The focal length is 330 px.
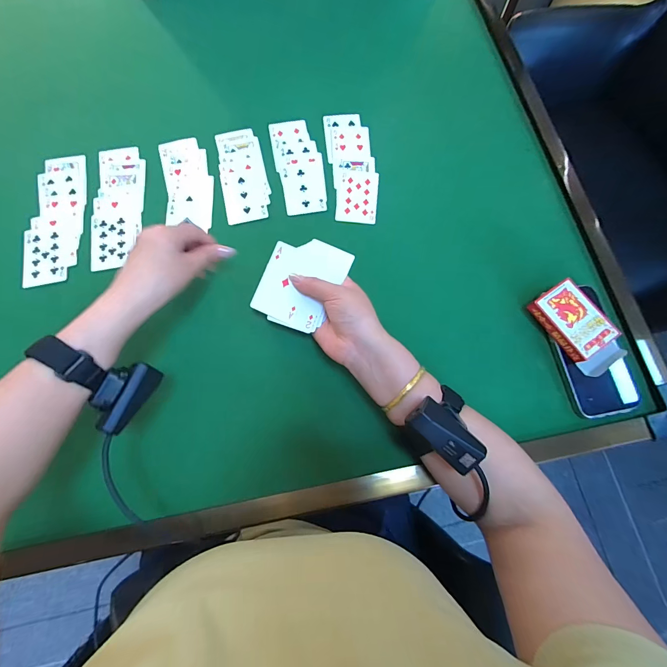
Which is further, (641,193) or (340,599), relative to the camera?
(641,193)

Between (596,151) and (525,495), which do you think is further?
(596,151)

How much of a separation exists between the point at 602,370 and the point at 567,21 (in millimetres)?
802

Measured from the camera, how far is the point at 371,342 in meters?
0.347

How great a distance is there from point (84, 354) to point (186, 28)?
617mm

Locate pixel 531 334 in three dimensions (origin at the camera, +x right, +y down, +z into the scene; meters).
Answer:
(0.253, 0.002, 0.425)

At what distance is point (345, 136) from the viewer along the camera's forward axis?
511mm

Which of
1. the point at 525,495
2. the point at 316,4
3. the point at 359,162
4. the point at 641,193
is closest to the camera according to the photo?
the point at 525,495

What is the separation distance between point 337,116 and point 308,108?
0.164 ft

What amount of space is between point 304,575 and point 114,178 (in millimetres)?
559

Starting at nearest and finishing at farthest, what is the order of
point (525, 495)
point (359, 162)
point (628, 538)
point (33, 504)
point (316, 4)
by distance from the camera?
point (525, 495) < point (33, 504) < point (359, 162) < point (316, 4) < point (628, 538)

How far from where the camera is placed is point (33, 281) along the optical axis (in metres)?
0.447

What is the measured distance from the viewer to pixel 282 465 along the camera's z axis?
0.410 metres

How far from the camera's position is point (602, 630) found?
19.9 centimetres

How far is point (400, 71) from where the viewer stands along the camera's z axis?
53.6 centimetres

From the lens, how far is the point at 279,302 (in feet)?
1.322

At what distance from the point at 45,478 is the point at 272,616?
33.7 centimetres

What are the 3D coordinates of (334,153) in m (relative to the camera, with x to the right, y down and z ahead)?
(0.001, -0.272, 0.504)

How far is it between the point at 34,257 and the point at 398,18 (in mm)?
696

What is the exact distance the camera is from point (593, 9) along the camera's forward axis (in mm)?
707

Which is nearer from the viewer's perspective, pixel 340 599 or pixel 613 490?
pixel 340 599

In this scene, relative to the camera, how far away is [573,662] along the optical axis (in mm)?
186

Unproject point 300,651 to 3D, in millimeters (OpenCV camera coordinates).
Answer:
(-18, 171, 180)
